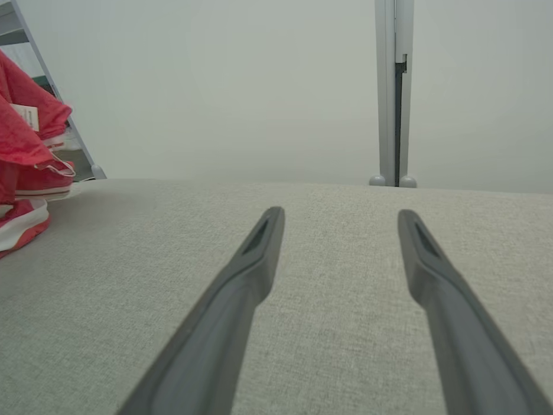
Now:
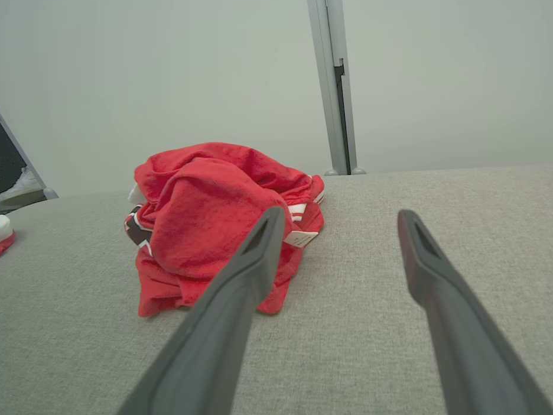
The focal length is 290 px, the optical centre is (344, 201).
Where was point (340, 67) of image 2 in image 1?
[402, 63]
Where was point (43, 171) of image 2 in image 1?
[93, 149]
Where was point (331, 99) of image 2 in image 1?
[388, 99]
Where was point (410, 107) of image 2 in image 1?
[477, 114]
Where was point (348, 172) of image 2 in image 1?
[395, 180]
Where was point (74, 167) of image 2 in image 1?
[122, 149]
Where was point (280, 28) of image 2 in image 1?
[340, 17]
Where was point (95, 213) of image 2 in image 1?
[132, 205]
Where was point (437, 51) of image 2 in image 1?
[519, 52]
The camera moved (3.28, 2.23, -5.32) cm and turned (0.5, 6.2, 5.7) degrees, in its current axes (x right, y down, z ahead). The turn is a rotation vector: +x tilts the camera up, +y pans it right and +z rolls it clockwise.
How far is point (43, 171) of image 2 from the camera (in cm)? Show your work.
In image 1: (93, 149)
Lens distortion: too large to triangulate
Depth: about 86.3 cm
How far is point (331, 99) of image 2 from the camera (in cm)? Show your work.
In image 1: (388, 99)
Lens distortion: small
Without the rotation = (388, 99) rotated by (-0.5, -6.2, -5.7) degrees = (346, 100)
Parallax in x = 346 - 331 = 15 px
Pixels from centre = 346 - 344 = 2 px
Depth = (focal length * move right - pixels from centre * move ahead) / parallax = (290 * 3.28 - 2 * (-5.32)) / 15 = (951.2 - (-10.64)) / 15 = 961.84 / 15 = 64.1 cm
